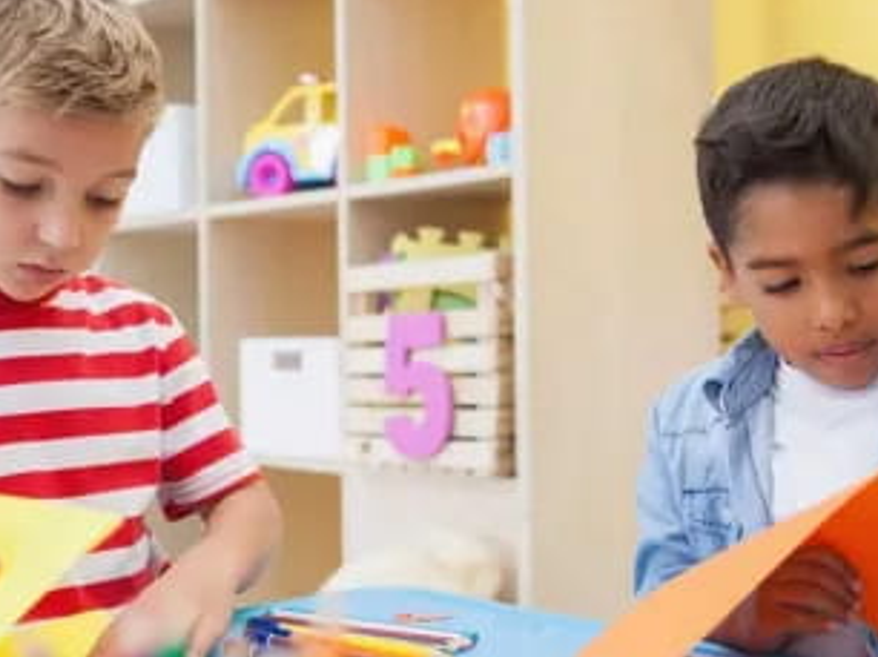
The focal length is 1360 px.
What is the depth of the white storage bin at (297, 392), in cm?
190.5
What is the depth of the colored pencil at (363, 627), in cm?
77.3
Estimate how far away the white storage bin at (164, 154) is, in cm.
221.3
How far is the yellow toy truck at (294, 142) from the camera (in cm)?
195.9
